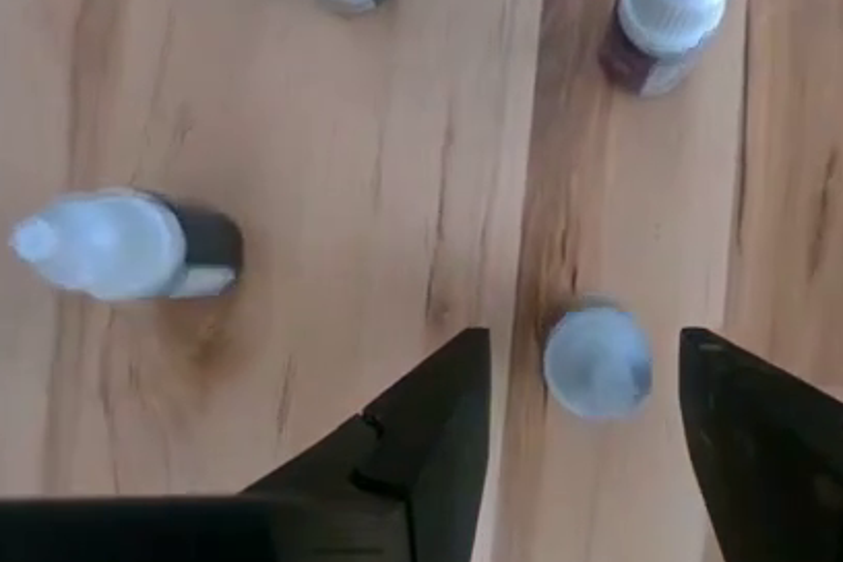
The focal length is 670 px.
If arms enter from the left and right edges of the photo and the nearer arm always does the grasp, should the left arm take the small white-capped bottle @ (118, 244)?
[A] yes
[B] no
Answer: A
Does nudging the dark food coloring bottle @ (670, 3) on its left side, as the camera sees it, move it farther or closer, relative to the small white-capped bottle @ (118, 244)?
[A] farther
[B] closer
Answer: A
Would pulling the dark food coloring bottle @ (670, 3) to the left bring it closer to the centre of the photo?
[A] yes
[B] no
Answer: A
